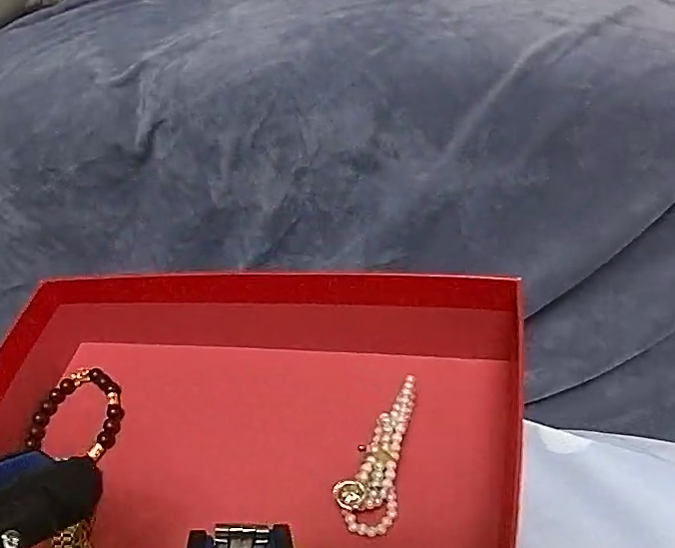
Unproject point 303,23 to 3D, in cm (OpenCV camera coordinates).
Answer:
(-2.9, -28.2, 64.9)

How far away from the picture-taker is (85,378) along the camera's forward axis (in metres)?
0.302

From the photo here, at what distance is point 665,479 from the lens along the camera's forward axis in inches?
8.46

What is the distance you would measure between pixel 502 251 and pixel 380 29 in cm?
26.1

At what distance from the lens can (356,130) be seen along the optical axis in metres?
0.628

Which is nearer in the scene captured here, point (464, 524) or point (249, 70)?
point (464, 524)

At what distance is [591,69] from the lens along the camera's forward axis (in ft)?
1.782

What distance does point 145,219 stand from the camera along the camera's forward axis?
755mm

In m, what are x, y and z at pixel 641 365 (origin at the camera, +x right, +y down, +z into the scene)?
(0.340, 0.086, 0.619)

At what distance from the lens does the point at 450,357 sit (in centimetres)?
27.6

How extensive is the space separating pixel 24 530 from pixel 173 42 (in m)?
0.693

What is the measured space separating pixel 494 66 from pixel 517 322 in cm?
41.4

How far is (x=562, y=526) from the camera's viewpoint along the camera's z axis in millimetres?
209

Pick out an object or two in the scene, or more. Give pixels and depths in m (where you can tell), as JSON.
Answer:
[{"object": "pearl bracelet", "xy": [382, 468]}, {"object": "dark bead bracelet", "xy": [44, 416]}, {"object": "open red box", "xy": [278, 287], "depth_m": 0.272}]

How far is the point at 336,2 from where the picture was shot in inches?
26.37

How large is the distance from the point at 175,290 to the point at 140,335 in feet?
0.146

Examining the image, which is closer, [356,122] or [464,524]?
[464,524]

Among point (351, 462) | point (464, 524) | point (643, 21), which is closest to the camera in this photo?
point (464, 524)
